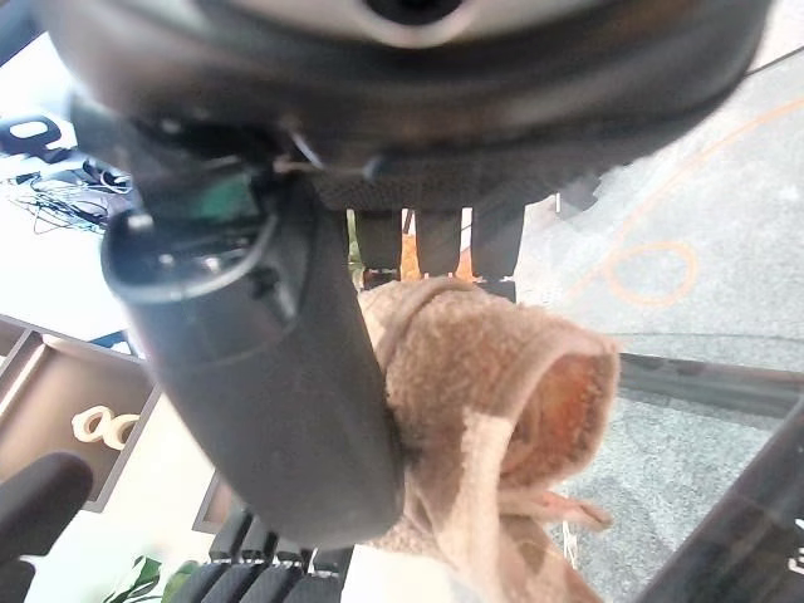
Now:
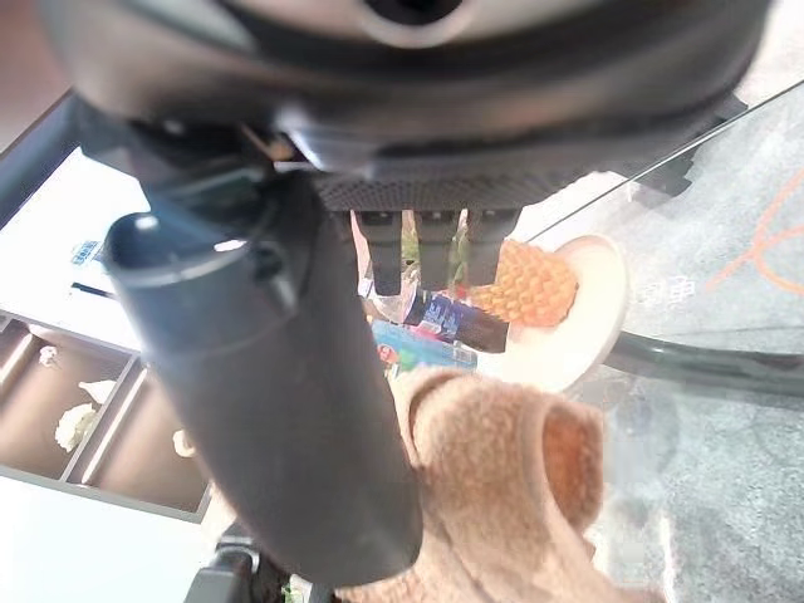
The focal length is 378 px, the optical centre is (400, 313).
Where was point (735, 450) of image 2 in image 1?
[610, 439]
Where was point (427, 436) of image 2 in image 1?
hidden
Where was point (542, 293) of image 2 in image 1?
hidden
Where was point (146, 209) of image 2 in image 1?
on the gripper
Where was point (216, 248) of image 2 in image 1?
moved
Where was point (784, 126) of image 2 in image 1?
[676, 155]
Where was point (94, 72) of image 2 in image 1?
on the gripper
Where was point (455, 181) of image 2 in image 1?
on the gripper
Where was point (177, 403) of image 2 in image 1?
on the gripper
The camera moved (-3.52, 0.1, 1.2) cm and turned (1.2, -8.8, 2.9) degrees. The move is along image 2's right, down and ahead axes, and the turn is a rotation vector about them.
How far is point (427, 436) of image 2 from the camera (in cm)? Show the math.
Match in image 1: hidden, so can't triangulate
Depth by eye ≈ 14.9 cm
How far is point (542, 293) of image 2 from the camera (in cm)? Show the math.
Match in image 1: hidden, so can't triangulate
Depth by eye ≈ 42.2 cm
